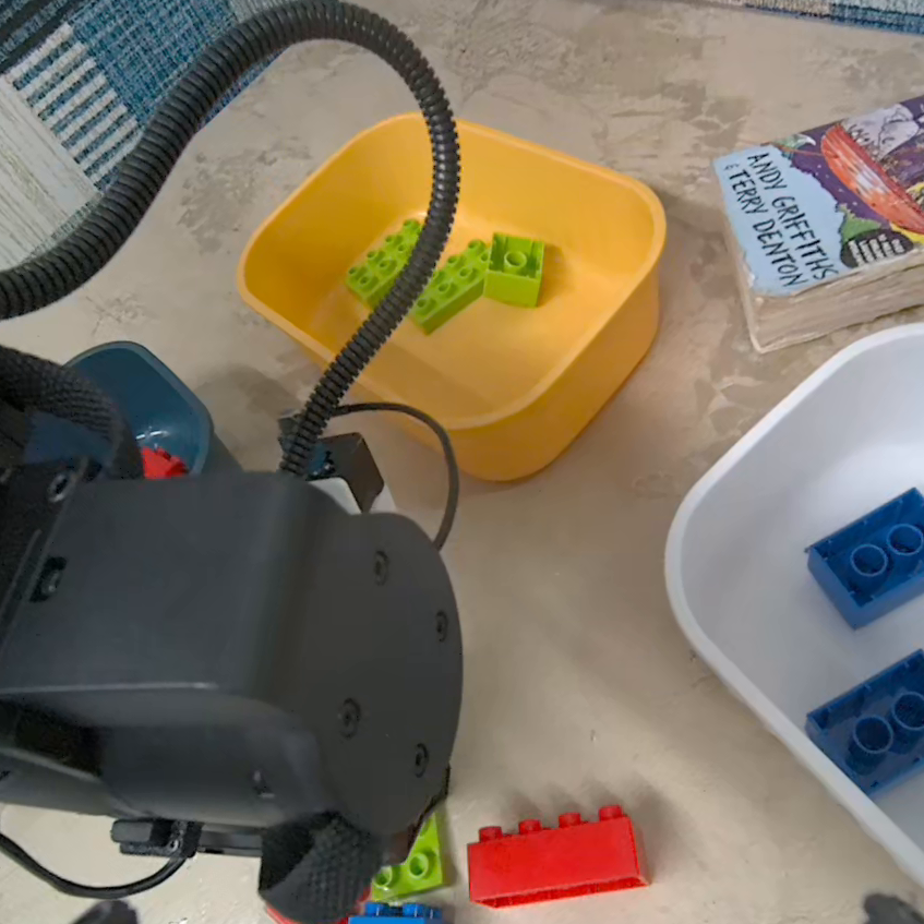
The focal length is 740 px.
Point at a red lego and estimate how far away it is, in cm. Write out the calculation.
Position in the image: (580, 858)
Endpoints: (468, 871), (638, 844)
Apparent size = sqrt((638 - 468)**2 + (871 - 844)**2) = 172 px
True size ~ 6.6 cm
Distance = focal length * true size / apparent size = 740 * 6.6 / 172 = 28.4 cm
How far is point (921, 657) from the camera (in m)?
0.279
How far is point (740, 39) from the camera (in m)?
0.517
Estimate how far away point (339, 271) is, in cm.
50.8
